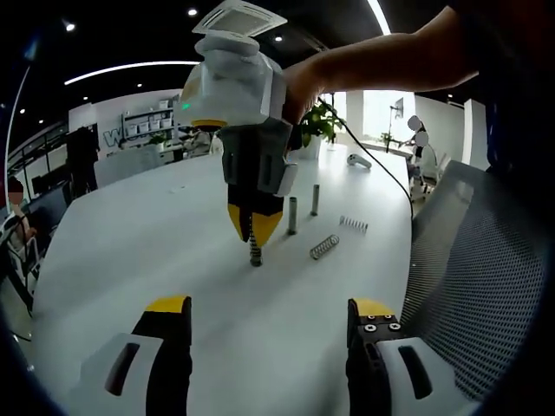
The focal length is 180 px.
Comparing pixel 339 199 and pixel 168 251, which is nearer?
pixel 168 251

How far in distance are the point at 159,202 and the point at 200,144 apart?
8.170 ft

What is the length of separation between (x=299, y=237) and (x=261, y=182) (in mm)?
141

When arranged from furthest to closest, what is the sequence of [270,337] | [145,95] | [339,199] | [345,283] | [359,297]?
[145,95], [339,199], [345,283], [359,297], [270,337]

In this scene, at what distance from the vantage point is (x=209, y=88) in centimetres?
9.3

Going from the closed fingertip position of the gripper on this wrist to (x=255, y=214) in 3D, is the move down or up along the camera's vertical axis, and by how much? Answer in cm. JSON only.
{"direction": "up", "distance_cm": 6.0}

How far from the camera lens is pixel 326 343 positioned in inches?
5.08

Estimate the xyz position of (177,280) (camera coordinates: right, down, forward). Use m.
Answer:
(-0.120, 0.081, 0.196)

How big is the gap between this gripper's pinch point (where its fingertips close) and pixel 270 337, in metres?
0.056

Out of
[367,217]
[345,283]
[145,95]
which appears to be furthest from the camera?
[145,95]

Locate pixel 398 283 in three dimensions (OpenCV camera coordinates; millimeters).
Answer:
(157, 86, 181)

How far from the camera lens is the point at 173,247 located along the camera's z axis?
255mm

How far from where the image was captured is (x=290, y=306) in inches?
6.70

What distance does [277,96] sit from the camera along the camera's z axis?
12.5 centimetres

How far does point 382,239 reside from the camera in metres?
0.268

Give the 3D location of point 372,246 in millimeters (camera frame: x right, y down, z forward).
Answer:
(153, 48, 253)

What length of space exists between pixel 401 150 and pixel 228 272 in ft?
11.904

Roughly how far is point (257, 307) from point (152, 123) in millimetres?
5722

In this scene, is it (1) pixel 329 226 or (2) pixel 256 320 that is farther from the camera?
(1) pixel 329 226

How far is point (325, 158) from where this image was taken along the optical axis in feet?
3.205

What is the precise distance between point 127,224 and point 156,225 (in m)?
0.098

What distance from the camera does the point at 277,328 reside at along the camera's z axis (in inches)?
5.78

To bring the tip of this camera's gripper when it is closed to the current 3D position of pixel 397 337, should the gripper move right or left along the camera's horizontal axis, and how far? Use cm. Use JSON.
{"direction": "right", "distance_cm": 5.4}

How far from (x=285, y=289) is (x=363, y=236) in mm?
170

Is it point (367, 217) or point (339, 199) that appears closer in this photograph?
point (367, 217)

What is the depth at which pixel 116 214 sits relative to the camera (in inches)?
14.39

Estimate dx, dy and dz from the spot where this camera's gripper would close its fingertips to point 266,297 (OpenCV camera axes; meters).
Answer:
(-0.011, 0.028, 0.065)
